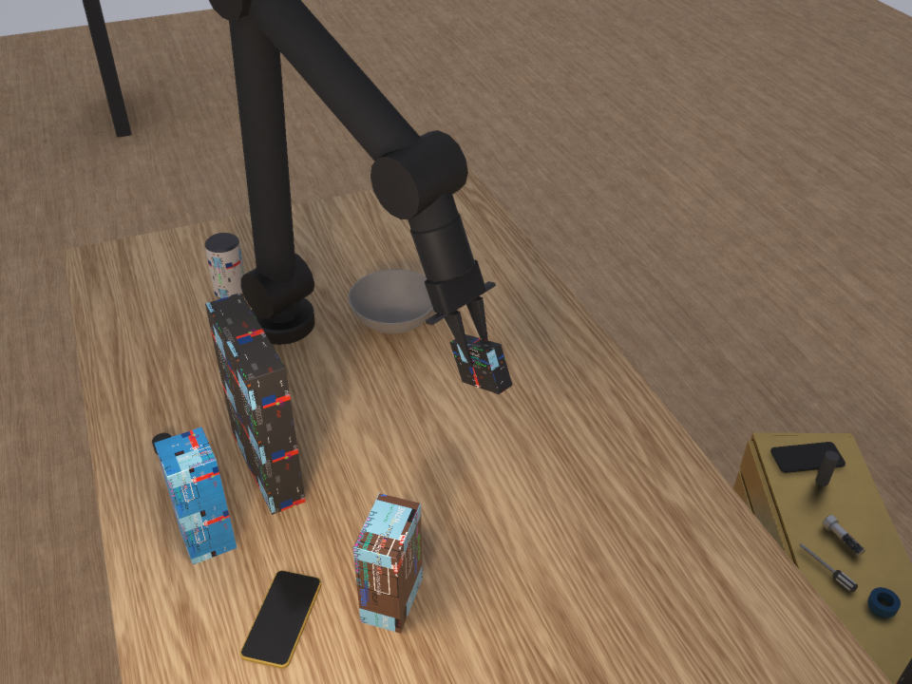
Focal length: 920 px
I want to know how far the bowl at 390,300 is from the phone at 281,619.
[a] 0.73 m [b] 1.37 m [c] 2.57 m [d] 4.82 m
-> a
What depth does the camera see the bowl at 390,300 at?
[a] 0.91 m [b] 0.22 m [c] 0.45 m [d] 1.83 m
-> d
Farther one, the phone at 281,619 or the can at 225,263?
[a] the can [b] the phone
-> a
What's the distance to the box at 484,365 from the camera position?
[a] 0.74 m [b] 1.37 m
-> b
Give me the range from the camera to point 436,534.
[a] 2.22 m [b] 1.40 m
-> b
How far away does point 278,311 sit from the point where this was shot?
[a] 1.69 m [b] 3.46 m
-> a
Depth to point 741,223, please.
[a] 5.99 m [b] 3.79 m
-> b
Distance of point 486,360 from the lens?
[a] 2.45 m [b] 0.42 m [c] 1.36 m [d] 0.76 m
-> c
